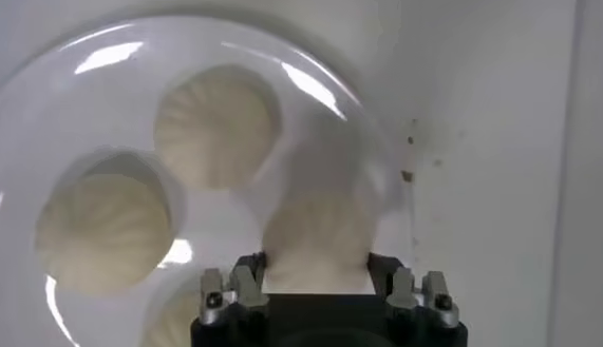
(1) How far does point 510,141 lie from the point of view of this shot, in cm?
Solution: 30.8 centimetres.
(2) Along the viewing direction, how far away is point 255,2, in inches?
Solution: The depth is 10.8 inches.
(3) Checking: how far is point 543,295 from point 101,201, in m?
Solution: It's about 0.367 metres.
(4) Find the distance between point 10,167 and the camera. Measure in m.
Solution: Approximately 0.227 metres.
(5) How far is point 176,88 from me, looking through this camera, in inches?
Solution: 9.9 inches from the camera.
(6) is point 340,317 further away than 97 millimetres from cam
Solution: yes
